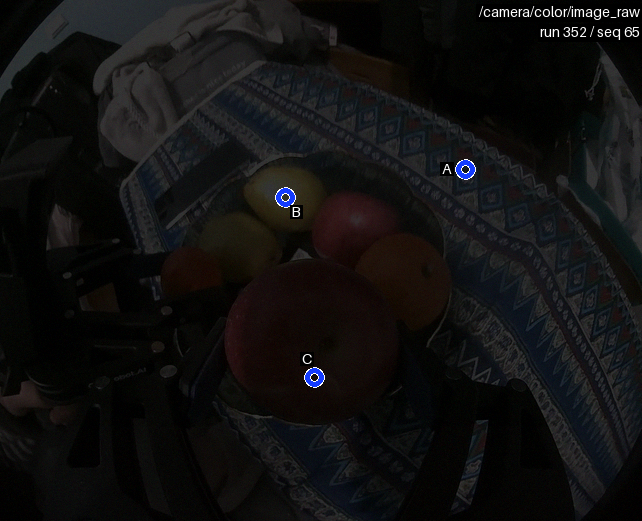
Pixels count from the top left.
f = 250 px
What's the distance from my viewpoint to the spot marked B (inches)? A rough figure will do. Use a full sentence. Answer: The spot marked B lies at roughly 8 inches from the camera.
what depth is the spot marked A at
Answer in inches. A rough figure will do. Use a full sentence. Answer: The spot marked A appears at a camera distance of 9 inches.
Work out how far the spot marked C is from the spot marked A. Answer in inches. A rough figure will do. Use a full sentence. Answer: From the spot marked C to the spot marked A it is 10 inches.
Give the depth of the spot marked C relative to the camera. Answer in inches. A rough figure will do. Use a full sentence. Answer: Looking through the camera, the spot marked C is about 3 inches away.
